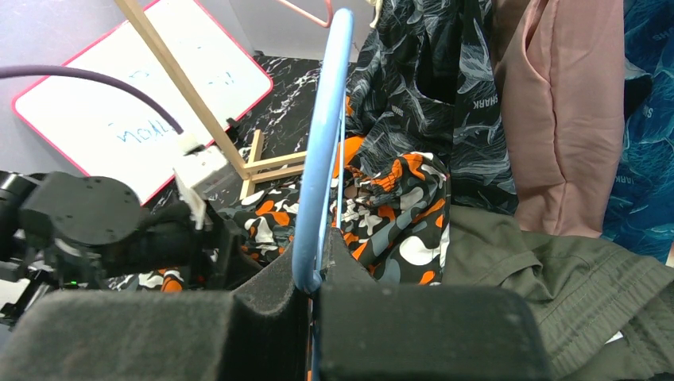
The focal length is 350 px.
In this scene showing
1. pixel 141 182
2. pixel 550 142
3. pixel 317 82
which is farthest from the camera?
pixel 317 82

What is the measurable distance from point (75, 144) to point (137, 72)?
0.615ft

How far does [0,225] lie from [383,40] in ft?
1.33

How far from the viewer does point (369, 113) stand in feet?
1.91

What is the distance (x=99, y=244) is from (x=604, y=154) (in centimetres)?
43.7

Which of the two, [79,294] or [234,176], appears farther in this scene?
[234,176]

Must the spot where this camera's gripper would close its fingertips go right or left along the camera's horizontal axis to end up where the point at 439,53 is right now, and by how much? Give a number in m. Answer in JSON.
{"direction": "right", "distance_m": 0.099}

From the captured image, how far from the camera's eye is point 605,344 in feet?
0.99

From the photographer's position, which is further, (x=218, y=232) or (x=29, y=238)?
(x=218, y=232)

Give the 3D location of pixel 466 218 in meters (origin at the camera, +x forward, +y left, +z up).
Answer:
(0.401, -0.150, -0.029)

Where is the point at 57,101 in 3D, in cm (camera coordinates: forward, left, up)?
(65.7, 54.0, 17.9)

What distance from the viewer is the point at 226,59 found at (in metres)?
0.77

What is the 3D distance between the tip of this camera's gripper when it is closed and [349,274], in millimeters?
60

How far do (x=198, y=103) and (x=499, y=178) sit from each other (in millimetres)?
434

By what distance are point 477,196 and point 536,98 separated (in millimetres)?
135

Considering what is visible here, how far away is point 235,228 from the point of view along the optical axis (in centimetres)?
34.6

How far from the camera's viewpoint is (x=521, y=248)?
0.36 meters

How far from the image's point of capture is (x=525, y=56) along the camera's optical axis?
0.29 m

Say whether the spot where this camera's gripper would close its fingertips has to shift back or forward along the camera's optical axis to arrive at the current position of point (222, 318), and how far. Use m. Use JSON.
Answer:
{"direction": "back", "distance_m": 0.115}

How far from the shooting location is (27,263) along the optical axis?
0.28 metres

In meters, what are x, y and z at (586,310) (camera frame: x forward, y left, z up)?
(0.317, -0.231, -0.109)

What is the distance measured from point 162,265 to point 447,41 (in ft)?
1.09

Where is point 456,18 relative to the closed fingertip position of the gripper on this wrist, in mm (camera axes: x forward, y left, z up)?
(119, -101, 156)

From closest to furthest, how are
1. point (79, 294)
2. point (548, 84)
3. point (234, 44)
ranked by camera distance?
1. point (79, 294)
2. point (548, 84)
3. point (234, 44)

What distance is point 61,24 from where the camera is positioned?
2.200ft

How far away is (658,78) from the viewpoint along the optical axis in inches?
10.96

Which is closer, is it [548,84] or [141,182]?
[548,84]
